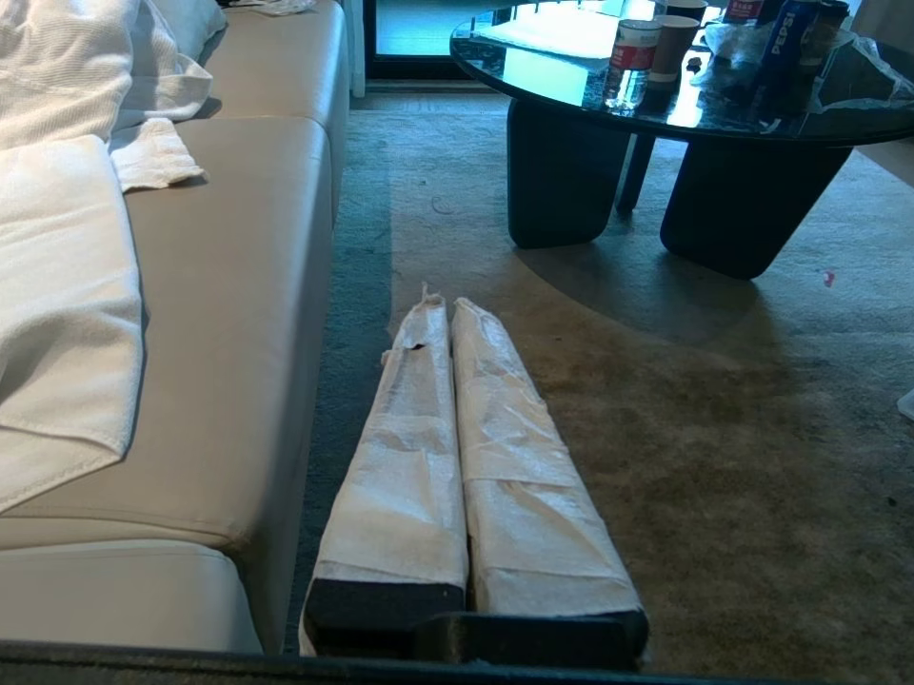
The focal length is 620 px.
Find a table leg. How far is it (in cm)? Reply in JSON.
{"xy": [750, 186], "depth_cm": 131.9}
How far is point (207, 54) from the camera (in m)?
1.217
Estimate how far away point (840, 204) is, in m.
1.748
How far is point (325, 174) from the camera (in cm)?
96.1
